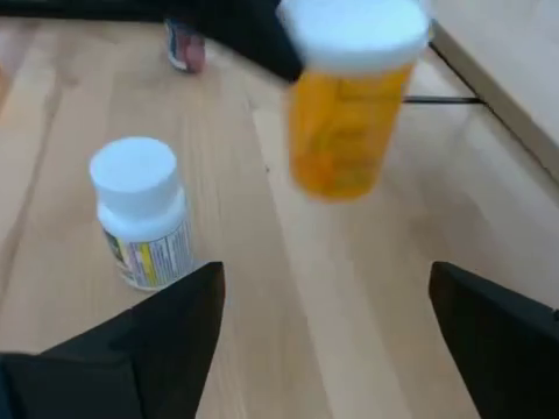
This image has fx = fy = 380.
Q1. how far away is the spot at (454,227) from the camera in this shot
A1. 31.8 cm.

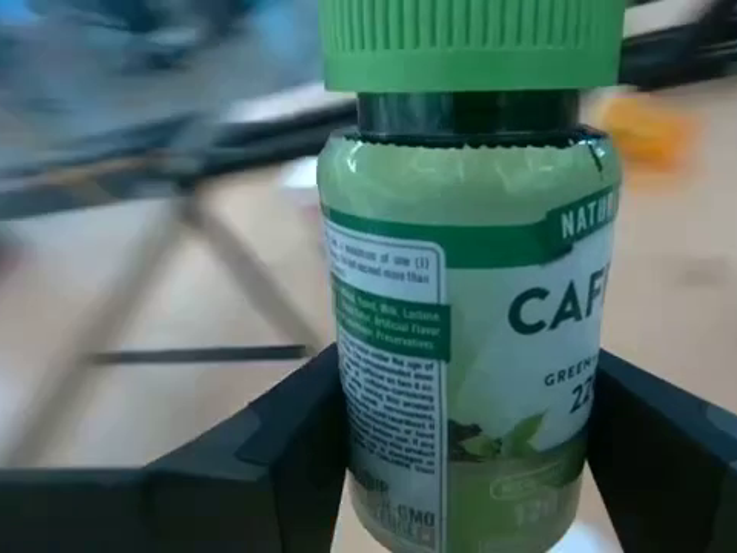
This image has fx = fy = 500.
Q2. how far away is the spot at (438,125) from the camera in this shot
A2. 6.5 cm.

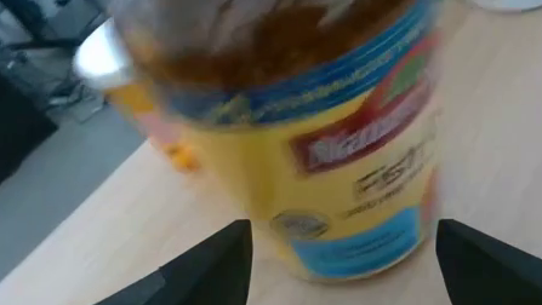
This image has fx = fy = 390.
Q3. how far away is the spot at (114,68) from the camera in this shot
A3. 15.2 cm.

